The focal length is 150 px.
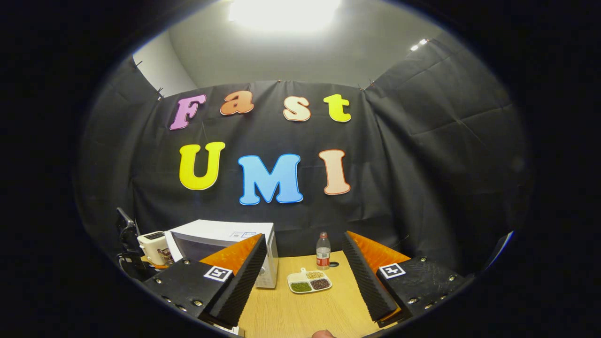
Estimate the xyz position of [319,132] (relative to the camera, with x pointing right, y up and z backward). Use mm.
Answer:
(106, 284, -905)

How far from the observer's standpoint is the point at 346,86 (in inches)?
40.07

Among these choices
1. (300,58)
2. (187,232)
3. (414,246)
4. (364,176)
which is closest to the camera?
(187,232)

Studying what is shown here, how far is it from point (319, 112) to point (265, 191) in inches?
26.25

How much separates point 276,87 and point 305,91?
21.3 centimetres

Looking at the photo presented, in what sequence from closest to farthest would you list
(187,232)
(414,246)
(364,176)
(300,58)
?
(187,232) → (414,246) → (364,176) → (300,58)

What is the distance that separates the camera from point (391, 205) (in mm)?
804

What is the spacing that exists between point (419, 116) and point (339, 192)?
0.68 m

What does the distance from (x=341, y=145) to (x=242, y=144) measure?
1.954 ft

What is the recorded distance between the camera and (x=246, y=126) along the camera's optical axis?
0.83 m

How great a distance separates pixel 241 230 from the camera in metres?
0.55

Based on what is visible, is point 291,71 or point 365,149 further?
point 291,71

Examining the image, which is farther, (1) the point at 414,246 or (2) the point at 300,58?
(2) the point at 300,58

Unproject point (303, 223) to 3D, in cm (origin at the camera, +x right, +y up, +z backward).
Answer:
(0.8, -32.4, -79.9)

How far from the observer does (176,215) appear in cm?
64.6

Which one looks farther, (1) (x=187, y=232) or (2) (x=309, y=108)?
(2) (x=309, y=108)

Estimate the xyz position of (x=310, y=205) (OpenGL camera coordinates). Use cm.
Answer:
(4.8, -21.4, -82.2)

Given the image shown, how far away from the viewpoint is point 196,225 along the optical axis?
52.0 centimetres

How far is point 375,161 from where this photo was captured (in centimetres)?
87.8

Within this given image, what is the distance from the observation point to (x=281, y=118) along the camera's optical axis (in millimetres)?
879

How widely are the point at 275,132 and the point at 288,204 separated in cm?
48.2

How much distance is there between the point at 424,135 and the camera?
1.814 ft

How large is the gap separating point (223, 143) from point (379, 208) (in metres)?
1.04
